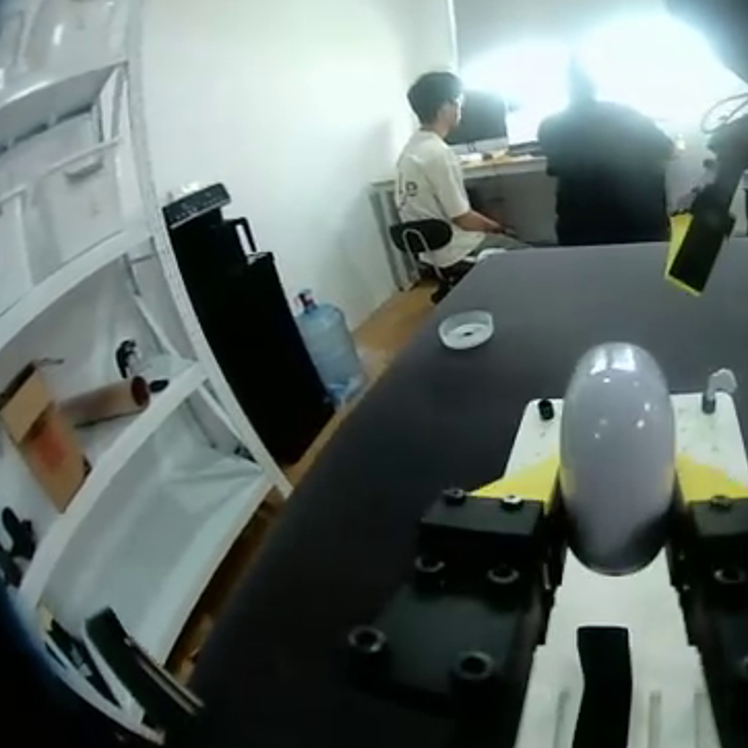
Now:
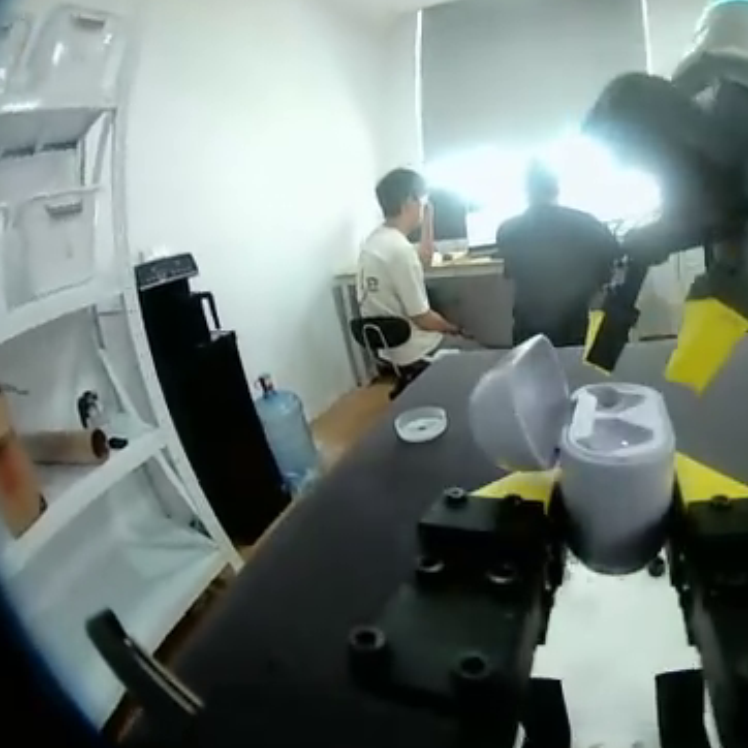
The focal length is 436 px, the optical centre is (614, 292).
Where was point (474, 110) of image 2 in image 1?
[509, 10]
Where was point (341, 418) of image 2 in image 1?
[384, 324]
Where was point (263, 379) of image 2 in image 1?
[303, 295]
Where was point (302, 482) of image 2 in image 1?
[345, 393]
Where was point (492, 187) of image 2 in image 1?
[532, 85]
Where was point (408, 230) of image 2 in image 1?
[445, 133]
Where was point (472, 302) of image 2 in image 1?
[514, 200]
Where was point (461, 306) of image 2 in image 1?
[504, 205]
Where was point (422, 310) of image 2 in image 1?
[463, 211]
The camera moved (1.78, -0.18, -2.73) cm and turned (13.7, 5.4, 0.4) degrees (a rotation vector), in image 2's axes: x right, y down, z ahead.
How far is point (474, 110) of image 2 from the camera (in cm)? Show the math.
Match in image 1: (509, 10)
Lens distortion: too large to triangulate
Estimated depth ~ 256.7 cm
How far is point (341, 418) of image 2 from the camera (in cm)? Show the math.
Match in image 1: (384, 324)
Lens distortion: too large to triangulate
Estimated depth ~ 186.5 cm
